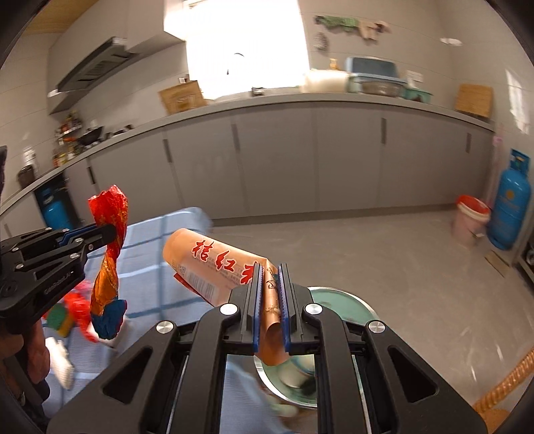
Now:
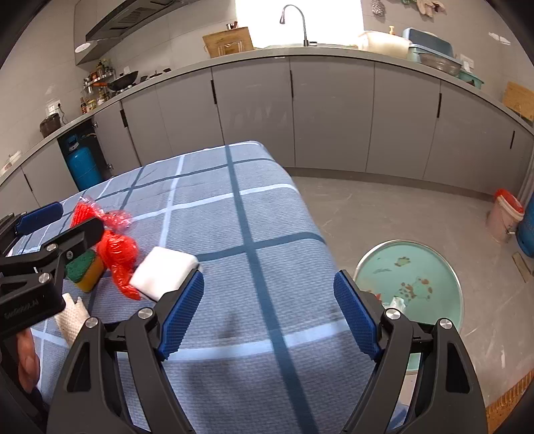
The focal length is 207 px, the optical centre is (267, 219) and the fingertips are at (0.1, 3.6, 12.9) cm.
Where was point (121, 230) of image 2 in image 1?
[85, 293]
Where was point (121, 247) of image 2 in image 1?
[82, 307]
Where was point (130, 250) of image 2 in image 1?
[88, 309]
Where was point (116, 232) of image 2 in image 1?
[81, 295]
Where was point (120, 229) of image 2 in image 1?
[84, 292]
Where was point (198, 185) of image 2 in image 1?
[137, 256]
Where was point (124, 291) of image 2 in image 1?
[87, 336]
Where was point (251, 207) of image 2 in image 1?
[167, 276]
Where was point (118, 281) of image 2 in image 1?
[83, 330]
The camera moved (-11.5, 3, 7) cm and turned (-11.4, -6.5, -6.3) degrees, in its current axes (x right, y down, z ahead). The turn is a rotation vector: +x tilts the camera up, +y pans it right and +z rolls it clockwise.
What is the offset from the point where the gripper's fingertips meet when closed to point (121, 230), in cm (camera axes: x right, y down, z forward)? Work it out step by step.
Same point in image 1: (85, 293)
Lens distortion: too large to triangulate
Depth: about 24.9 cm
Right of the camera: about -21.6 cm
Down from the camera: about 1.5 cm
Offset = (right, down, depth) - fingertips = (-21.6, 1.5, 24.9) - (0.1, 3.6, 12.9) = (-21.7, -2.1, 12.0) cm
Between the fingers? no
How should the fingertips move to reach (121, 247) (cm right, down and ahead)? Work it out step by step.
Same point in image 1: (82, 307)
Lens distortion: too large to triangulate
Depth: about 17.4 cm
Right of the camera: about -15.1 cm
Down from the camera: about 2.8 cm
Offset = (right, down, depth) - fingertips = (-15.1, 2.8, 17.4) - (0.1, 3.6, 12.9) = (-15.2, -0.8, 4.5) cm
Between the fingers? no
